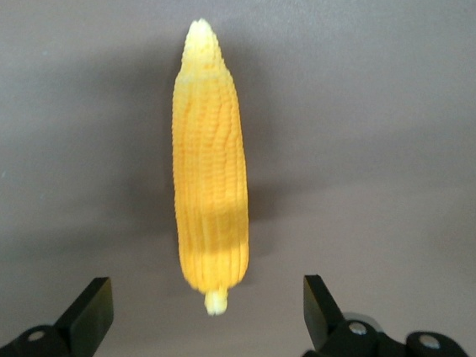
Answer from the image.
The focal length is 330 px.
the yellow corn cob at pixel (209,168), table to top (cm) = 3.9
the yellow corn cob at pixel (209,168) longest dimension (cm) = 21.2
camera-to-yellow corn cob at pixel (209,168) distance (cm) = 20.8
